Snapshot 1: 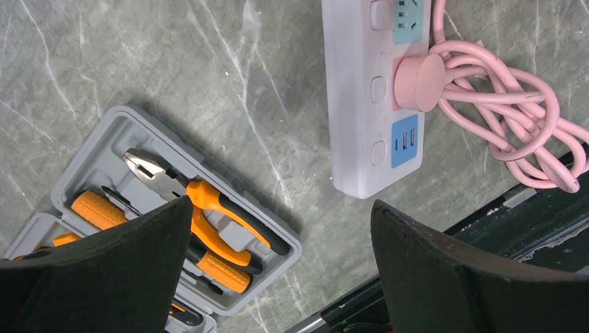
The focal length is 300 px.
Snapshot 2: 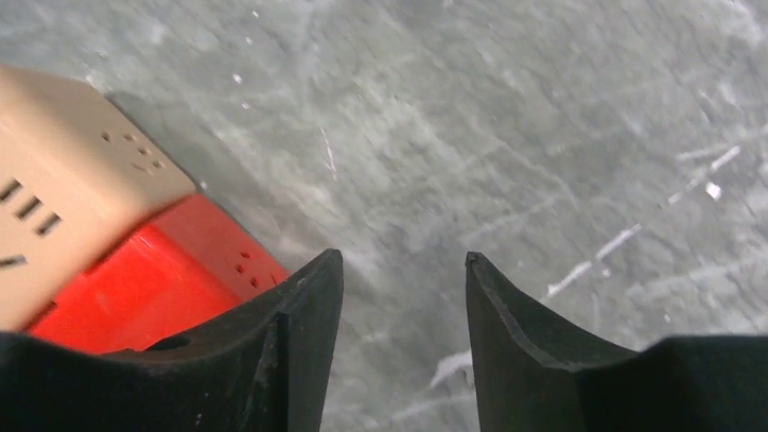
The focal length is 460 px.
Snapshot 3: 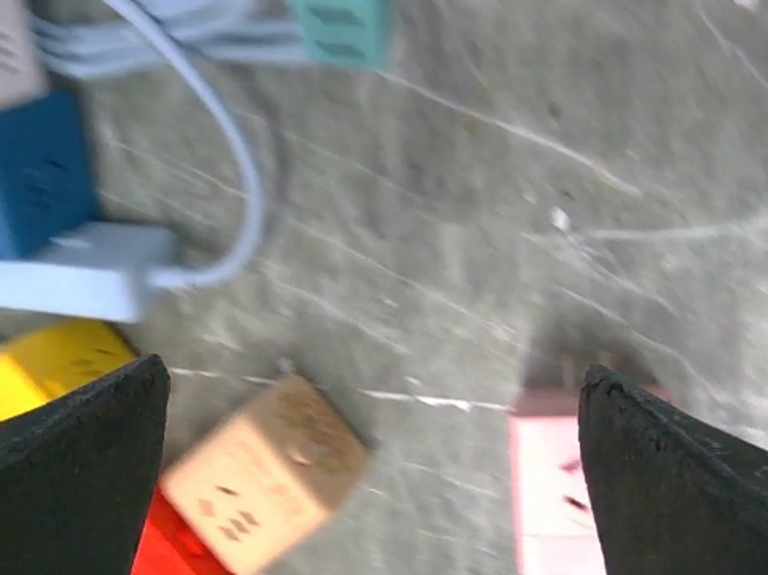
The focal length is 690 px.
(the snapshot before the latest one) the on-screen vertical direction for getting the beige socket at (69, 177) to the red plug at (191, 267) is down
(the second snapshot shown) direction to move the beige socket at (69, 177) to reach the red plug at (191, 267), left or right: right
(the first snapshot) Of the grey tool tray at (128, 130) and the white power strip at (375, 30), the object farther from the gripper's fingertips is the grey tool tray.
